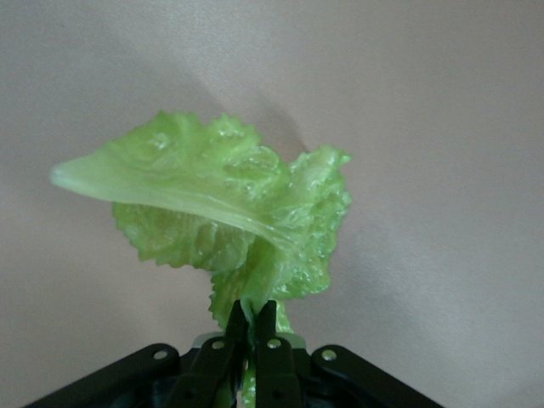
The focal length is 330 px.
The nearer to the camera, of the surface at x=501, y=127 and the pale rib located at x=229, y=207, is the pale rib located at x=229, y=207.
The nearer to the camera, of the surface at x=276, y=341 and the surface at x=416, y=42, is the surface at x=276, y=341.
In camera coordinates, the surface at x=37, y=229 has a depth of 0.196 m.
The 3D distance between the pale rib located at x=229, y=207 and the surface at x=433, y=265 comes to 0.155 m.
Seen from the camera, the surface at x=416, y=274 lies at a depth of 0.218 m.
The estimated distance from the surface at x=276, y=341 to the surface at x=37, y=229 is 0.166 m.
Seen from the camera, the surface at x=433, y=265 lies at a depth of 0.218 m.
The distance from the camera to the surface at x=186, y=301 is 0.211 m.
